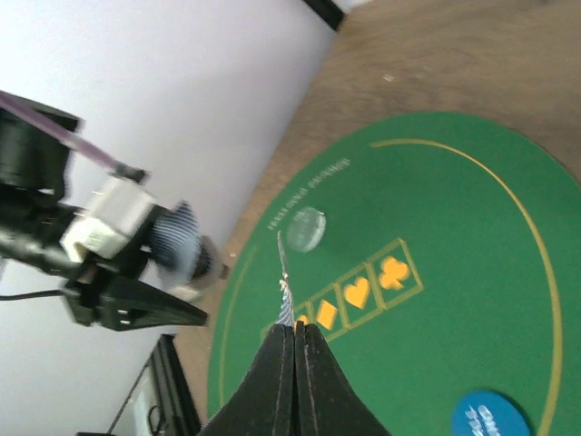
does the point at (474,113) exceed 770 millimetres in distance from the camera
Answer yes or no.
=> No.
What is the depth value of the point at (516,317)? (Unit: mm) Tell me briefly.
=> I'd estimate 243 millimetres.
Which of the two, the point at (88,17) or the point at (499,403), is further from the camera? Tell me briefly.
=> The more distant is the point at (88,17).
